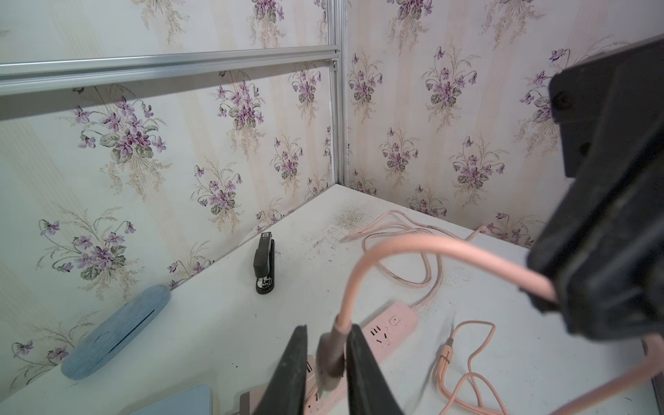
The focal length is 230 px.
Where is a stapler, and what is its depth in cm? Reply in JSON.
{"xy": [264, 265], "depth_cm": 44.9}
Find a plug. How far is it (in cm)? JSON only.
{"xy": [330, 355], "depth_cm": 9.1}
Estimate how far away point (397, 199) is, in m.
0.792
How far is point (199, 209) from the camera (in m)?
0.527
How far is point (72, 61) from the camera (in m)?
0.305
